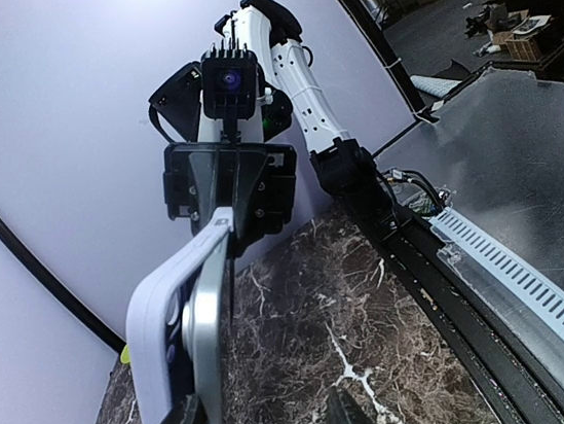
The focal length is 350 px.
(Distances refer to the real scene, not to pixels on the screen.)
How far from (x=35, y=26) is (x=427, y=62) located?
3922 millimetres

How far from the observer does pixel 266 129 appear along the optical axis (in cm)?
35.9

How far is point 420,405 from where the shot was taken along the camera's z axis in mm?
290

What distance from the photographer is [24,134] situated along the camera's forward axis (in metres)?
0.677

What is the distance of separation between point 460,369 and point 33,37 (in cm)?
97.7

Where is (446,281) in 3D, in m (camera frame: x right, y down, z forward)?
(0.205, 0.084, 0.402)

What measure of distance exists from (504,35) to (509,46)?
0.212 meters

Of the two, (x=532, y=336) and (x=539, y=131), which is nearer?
(x=532, y=336)

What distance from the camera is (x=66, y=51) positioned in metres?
0.628

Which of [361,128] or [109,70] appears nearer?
[109,70]

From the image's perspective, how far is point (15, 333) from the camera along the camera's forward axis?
613 millimetres

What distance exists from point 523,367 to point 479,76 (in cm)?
74.5

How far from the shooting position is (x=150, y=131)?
0.723 metres

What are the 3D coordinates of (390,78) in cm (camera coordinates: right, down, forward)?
(25.2, -30.3, 74.5)

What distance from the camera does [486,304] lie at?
12.99 inches

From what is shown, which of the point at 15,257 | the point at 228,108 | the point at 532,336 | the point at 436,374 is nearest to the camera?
the point at 228,108

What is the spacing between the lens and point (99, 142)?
716mm

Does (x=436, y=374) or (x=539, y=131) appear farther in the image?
(x=539, y=131)

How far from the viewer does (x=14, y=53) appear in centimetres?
60.2

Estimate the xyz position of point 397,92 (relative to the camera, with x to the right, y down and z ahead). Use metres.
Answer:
(0.268, -0.276, 0.758)

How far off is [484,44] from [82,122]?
3780 mm

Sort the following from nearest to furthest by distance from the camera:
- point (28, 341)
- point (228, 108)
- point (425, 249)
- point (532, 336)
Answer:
point (228, 108)
point (532, 336)
point (425, 249)
point (28, 341)

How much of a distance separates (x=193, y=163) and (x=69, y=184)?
678 mm
